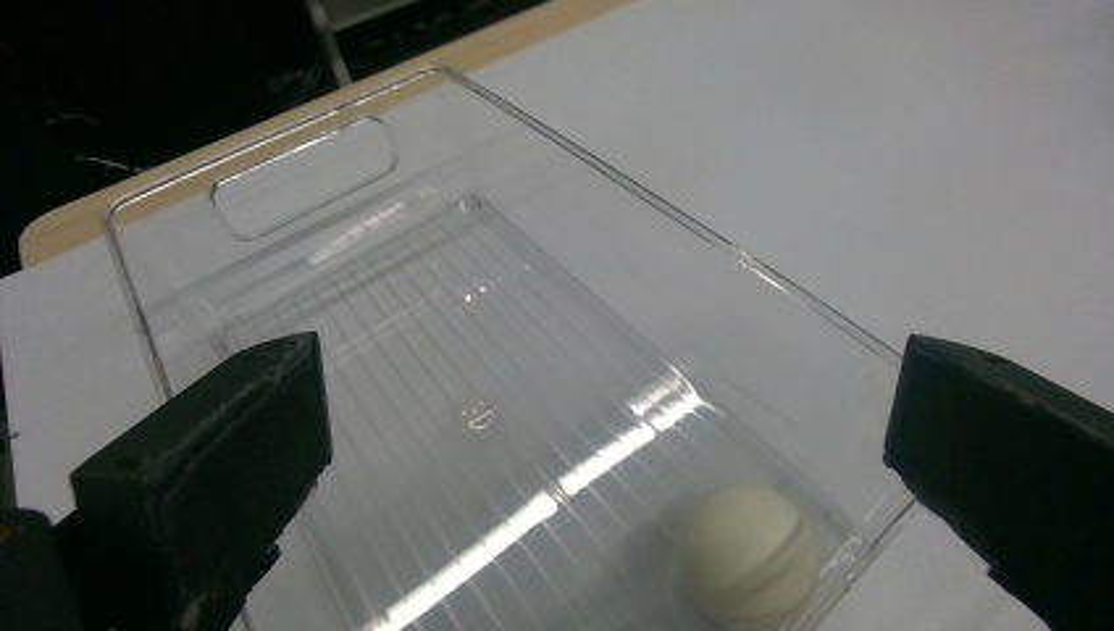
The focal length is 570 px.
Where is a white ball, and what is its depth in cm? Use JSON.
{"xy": [744, 550], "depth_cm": 15.1}
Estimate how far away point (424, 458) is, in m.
0.22
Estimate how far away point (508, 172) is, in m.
0.33
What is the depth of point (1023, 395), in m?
0.07
